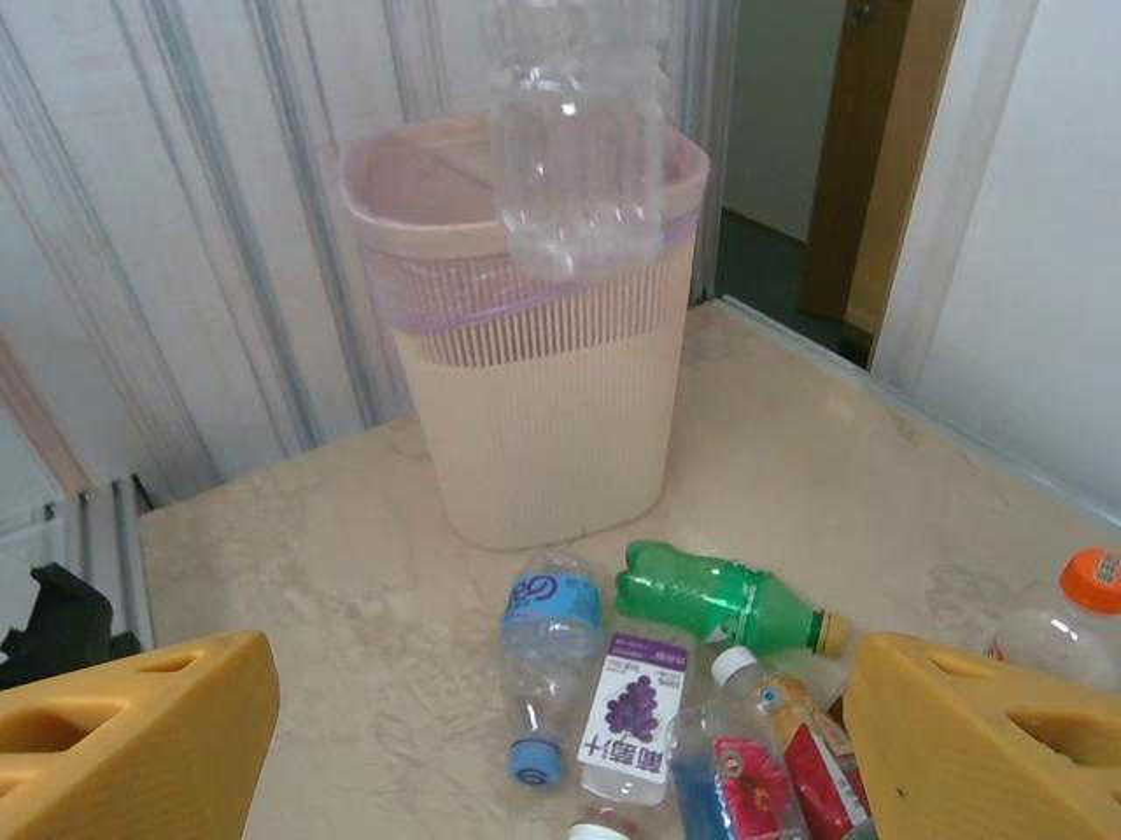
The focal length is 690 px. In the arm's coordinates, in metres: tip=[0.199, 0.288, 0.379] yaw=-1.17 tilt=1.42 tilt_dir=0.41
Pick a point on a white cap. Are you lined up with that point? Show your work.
White cap: pixel (733, 660)
Going straight down, the gripper lands: below the image
Offset right in the image ~ 0.094 m
Offset up in the image ~ 0.219 m
Image right, in the arm's axes = (cos(yaw), sin(yaw)) = (cos(-1.17), sin(-1.17)) = (0.390, -0.921)
Image up, in the arm's axes = (-sin(yaw), cos(yaw)) = (0.921, 0.390)
Move = offset right * image right + offset up * image up = 0.094 * (0.390, -0.921) + 0.219 * (0.921, 0.390) = (0.238, -0.001) m
New position = tip + move = (0.199, 0.288) + (0.238, -0.001) = (0.437, 0.287) m
Distance to move = sqrt(0.238**2 + (-0.001)**2) = 0.238 m
Lined up (within 0.02 m)? 0.238 >= 0.02, so no
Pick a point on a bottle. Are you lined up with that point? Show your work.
Bottle: pixel (550, 622)
Going straight down, the gripper lands: below the image
Offset right in the image ~ -0.025 m
Offset up in the image ~ 0.248 m
Image right, in the arm's axes = (cos(yaw), sin(yaw)) = (cos(-1.17), sin(-1.17)) = (0.390, -0.921)
Image up, in the arm's axes = (-sin(yaw), cos(yaw)) = (0.921, 0.390)
Move = offset right * image right + offset up * image up = -0.025 * (0.390, -0.921) + 0.248 * (0.921, 0.390) = (0.219, 0.120) m
New position = tip + move = (0.199, 0.288) + (0.219, 0.120) = (0.418, 0.408) m
Distance to move = sqrt(0.219**2 + 0.120**2) = 0.250 m
Lined up (within 0.02 m)? 0.250 >= 0.02, so no
